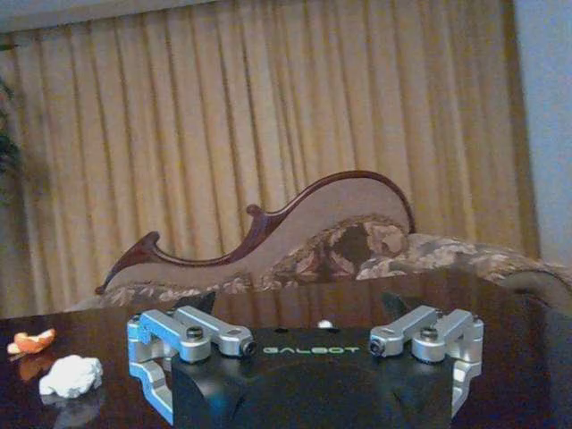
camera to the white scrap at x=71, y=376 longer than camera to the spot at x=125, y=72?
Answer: no
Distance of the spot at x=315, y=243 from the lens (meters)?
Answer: 1.549 meters
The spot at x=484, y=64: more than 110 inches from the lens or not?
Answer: no
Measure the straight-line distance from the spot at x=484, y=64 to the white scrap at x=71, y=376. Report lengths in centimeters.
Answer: 269.6 centimeters
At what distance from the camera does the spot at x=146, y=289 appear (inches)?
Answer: 63.3 inches
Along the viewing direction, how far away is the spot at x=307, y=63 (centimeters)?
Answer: 229.9 centimeters
